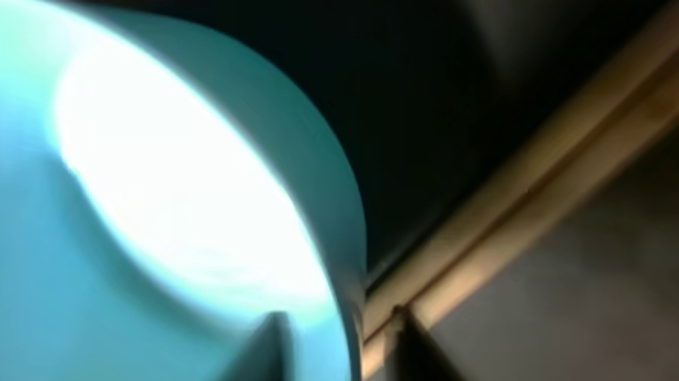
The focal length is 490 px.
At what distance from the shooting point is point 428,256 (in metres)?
0.12

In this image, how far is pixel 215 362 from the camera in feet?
0.49

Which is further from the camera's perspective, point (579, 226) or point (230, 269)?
point (230, 269)

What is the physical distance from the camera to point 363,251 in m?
0.12

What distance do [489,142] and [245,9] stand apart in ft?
0.20

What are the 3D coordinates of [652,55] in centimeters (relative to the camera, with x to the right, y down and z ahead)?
(5.8, -2.5, 9.0)

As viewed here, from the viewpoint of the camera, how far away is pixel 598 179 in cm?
10.3

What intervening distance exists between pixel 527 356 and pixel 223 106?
0.324 feet

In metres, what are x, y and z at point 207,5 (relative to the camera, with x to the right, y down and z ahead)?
(-0.031, -0.043, 0.113)

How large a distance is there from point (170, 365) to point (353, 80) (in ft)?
0.32

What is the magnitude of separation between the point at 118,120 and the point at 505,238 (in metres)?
0.10

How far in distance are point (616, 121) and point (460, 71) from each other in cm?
3.2

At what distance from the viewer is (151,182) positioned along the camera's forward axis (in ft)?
0.43

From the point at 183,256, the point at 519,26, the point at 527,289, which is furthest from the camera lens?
the point at 183,256

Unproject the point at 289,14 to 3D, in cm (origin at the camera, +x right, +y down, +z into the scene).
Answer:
(-1.1, -3.9, 10.8)

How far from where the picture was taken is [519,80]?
3.93 inches

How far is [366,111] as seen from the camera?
11.2cm

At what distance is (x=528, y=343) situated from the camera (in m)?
0.13

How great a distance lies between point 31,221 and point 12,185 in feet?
0.04

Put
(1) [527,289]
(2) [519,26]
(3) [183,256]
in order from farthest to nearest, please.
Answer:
(3) [183,256], (1) [527,289], (2) [519,26]

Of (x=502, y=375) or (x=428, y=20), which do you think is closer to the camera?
(x=428, y=20)

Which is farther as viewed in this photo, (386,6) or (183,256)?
(183,256)

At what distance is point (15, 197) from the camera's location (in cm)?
13.1
